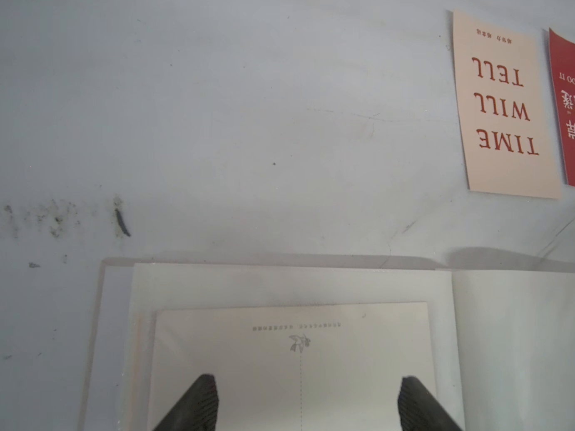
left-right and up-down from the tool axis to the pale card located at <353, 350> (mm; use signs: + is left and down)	(-19, 29)
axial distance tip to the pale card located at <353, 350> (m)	0.044
